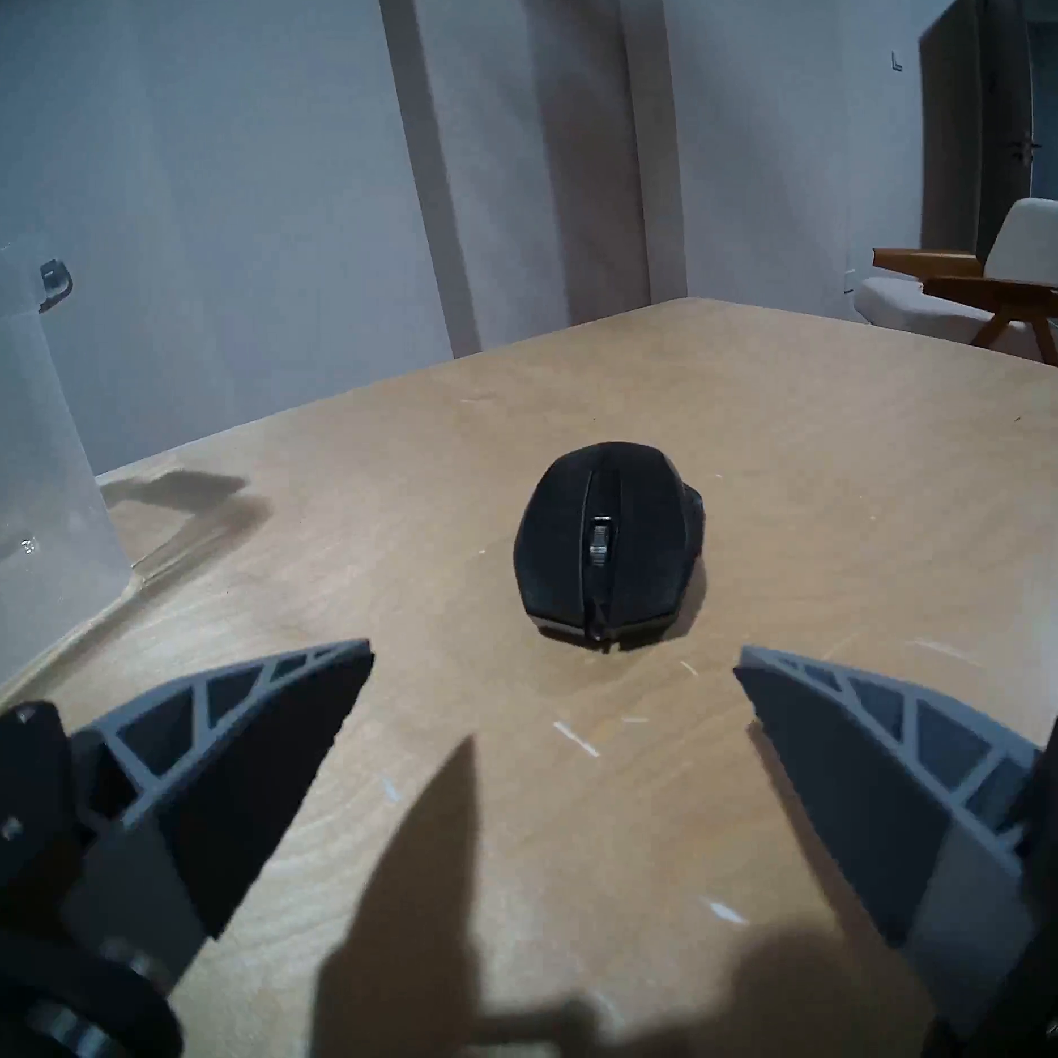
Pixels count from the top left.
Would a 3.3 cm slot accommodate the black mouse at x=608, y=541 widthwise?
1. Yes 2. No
2
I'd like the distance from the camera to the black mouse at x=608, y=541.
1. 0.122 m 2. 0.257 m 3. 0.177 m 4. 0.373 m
3
